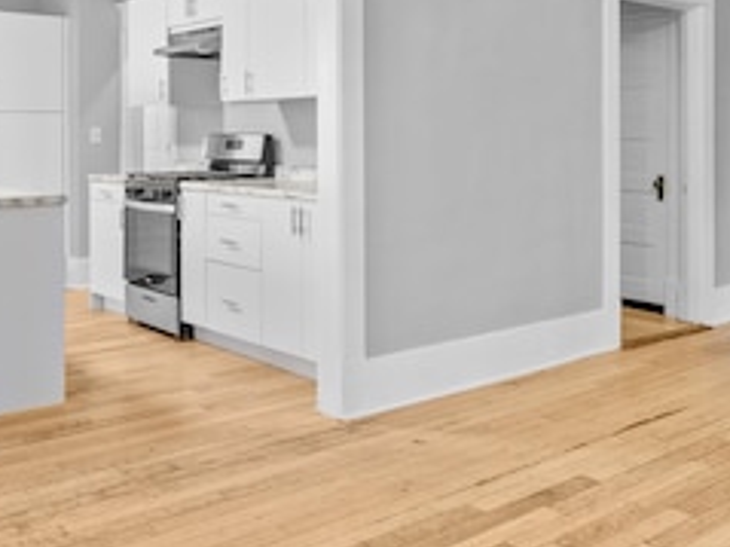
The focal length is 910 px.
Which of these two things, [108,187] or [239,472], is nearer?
[239,472]

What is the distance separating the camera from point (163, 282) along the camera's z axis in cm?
573

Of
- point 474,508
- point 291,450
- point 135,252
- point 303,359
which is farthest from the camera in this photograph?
point 135,252

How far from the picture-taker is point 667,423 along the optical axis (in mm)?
3675

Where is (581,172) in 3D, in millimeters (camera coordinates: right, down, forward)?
(1151, -531, 4675)

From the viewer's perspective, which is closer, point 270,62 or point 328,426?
point 328,426

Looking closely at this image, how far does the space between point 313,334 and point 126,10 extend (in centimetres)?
357

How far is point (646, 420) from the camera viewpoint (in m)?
3.73

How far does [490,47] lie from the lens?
4.23 m

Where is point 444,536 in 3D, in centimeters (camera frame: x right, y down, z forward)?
(26, 76, 282)

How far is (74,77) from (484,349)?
179 inches

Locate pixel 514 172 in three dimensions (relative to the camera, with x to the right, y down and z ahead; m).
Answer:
(0.74, -0.50, 4.40)

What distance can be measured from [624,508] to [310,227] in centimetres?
212

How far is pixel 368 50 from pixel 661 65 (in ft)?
7.91

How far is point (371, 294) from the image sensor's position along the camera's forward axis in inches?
158

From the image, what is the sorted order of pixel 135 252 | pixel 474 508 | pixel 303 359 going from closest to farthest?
1. pixel 474 508
2. pixel 303 359
3. pixel 135 252

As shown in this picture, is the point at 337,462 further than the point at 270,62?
No

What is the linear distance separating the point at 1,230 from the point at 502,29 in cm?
234

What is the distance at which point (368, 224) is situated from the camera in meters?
3.96

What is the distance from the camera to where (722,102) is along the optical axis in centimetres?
538

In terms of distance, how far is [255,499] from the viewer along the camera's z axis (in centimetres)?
322

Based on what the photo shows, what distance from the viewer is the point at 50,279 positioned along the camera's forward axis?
4281 mm

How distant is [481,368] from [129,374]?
5.77 ft
